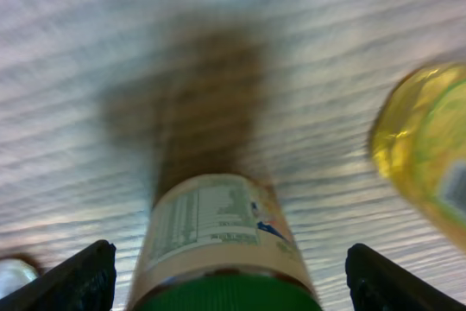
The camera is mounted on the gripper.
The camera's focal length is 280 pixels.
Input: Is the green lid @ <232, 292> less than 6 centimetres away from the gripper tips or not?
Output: yes
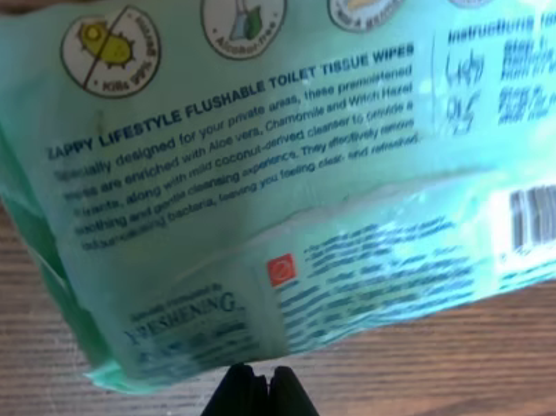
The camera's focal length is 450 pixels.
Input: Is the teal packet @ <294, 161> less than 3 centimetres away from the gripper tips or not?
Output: no
